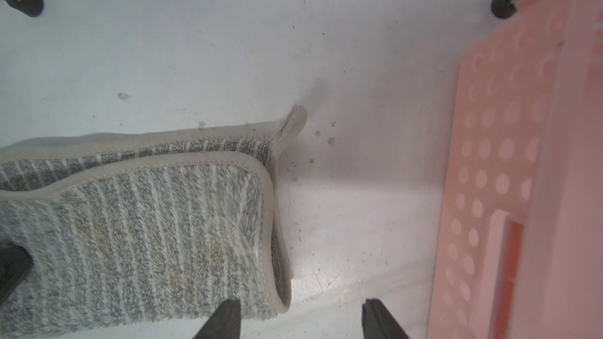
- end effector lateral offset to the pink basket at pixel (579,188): Right 18 centimetres
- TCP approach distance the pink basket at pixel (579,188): 8 centimetres
